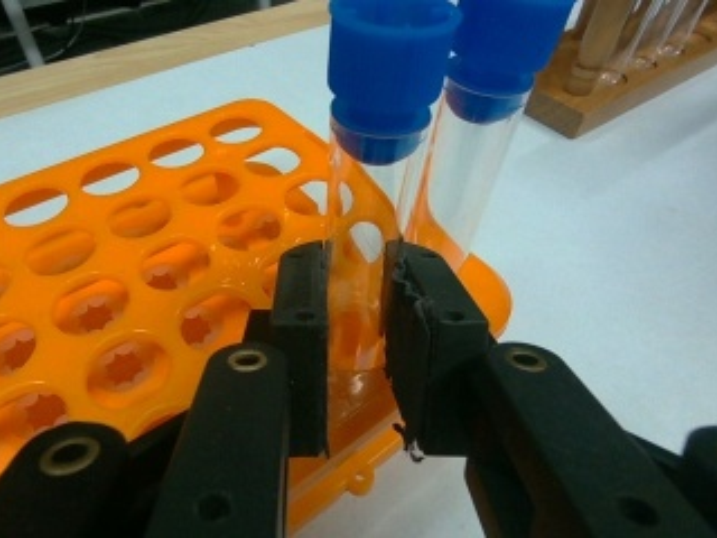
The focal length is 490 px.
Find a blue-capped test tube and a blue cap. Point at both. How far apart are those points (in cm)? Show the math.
Blue-capped test tube: pixel (511, 28), depth: about 6.4 cm
Blue cap: pixel (393, 34), depth: about 4.9 cm
Gap in the image plane: about 2.0 cm
Depth gap = 6.4 - 4.9 = 1.5 cm
Total distance = sqrt(gap in the image plane^2 + depth gap^2) = sqrt(2.0^2 + 1.5^2) = 2.5 cm
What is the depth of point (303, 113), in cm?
26.6
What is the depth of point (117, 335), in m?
0.111
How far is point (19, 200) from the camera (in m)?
0.143
